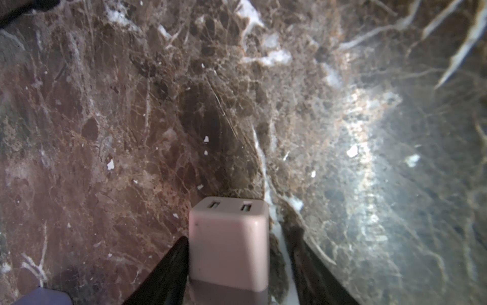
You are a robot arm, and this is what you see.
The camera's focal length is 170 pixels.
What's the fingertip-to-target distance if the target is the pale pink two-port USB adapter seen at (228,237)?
0.019 meters
